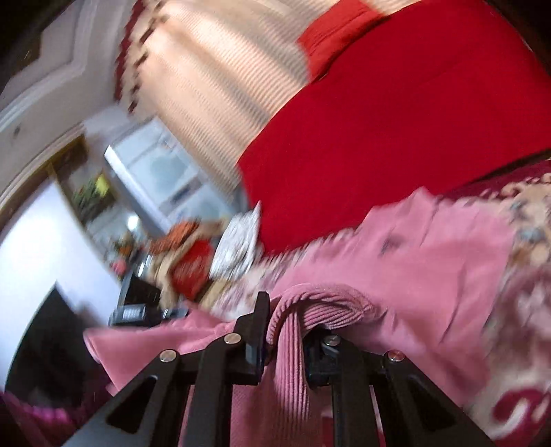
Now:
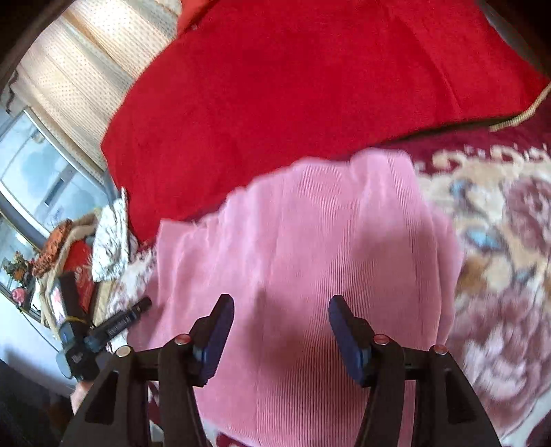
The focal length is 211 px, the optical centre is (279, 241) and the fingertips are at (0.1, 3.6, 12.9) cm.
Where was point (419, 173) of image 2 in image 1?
[491, 200]
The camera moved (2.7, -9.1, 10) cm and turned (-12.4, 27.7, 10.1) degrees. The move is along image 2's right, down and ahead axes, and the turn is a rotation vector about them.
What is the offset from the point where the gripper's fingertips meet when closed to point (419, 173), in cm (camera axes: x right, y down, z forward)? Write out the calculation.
Same point in image 1: (491, 200)
Lens distortion: too large to triangulate
Estimated depth ≈ 21.4 cm
Right of the camera ≈ 17.7 cm
Down from the camera ≈ -8.5 cm
Offset = (right, down, depth) - fingertips = (17.7, -8.5, 21.4) - (0.1, 3.6, 12.9) = (17.6, -12.1, 8.5) cm
Is that point where the fingertips would close? no
